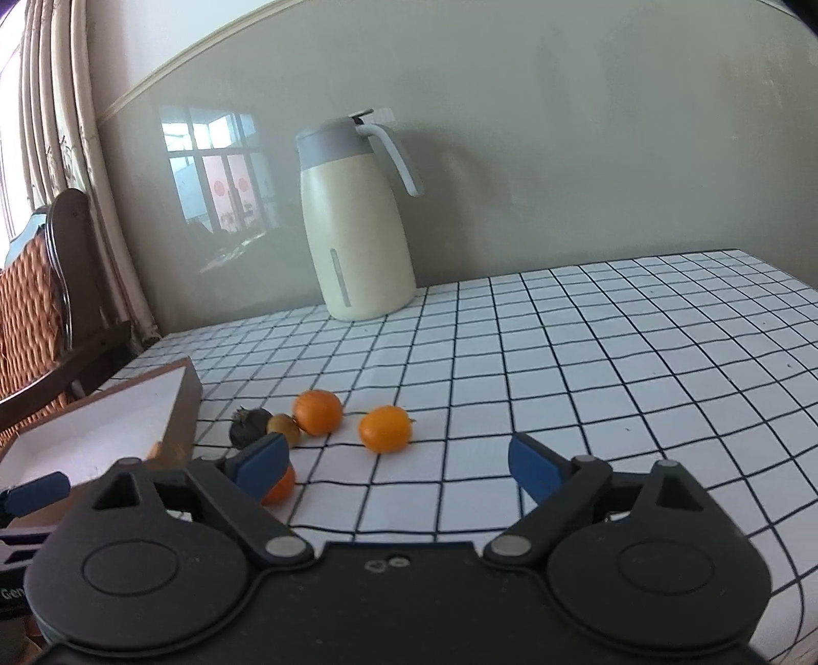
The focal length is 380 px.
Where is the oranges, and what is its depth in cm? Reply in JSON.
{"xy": [384, 428], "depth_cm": 24.8}
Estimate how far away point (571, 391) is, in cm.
27.3
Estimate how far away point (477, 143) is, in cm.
50.5
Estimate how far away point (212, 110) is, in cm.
53.2
